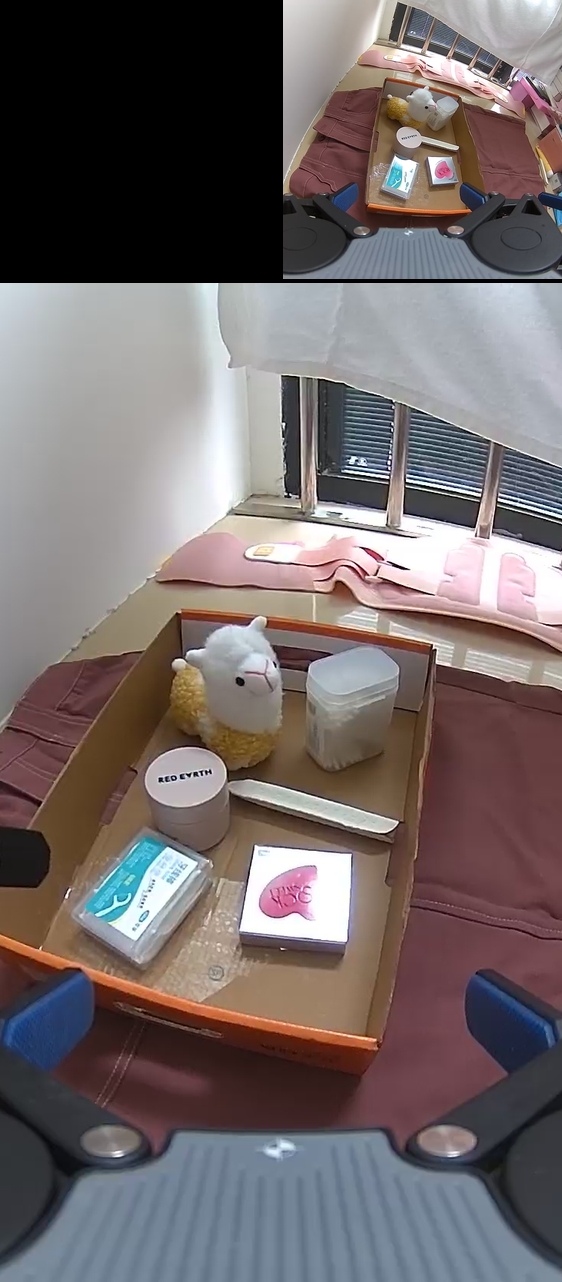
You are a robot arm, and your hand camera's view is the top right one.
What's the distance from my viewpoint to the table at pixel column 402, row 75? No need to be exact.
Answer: Its depth is about 22 in.
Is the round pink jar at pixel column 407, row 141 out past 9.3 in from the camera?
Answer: yep
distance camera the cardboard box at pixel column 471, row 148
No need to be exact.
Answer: 14 in from the camera.
